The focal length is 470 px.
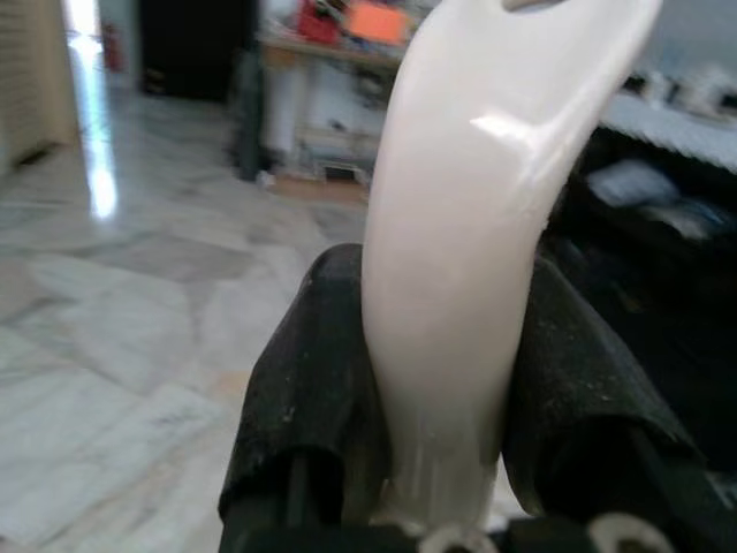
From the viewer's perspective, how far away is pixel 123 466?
0.908 meters

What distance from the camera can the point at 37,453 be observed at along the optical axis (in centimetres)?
90.3

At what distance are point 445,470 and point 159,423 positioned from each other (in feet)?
3.558

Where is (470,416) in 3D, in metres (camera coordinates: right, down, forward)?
(0.013, 0.020, 0.063)

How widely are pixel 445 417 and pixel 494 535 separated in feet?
0.067

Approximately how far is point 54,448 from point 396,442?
1102 millimetres

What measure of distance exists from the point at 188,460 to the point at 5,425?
0.374 meters

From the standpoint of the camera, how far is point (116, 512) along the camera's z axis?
33.14 inches

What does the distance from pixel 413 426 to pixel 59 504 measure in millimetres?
1038

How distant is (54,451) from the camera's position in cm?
91.0

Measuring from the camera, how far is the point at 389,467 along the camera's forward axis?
6.7 centimetres

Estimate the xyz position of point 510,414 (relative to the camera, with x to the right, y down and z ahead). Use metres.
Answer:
(0.019, 0.019, 0.062)

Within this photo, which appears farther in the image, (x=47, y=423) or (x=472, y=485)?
(x=47, y=423)

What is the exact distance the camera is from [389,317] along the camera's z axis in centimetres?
6.0

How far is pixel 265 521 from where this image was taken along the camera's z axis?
8.4 centimetres

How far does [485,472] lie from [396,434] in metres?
0.015

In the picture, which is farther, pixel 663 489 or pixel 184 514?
pixel 184 514

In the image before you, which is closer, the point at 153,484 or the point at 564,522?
the point at 564,522

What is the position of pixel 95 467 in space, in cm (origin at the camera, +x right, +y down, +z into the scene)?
(-53.1, 37.9, 89.7)

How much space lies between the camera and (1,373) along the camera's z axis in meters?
1.048

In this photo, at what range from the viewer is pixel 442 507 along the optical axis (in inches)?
2.69
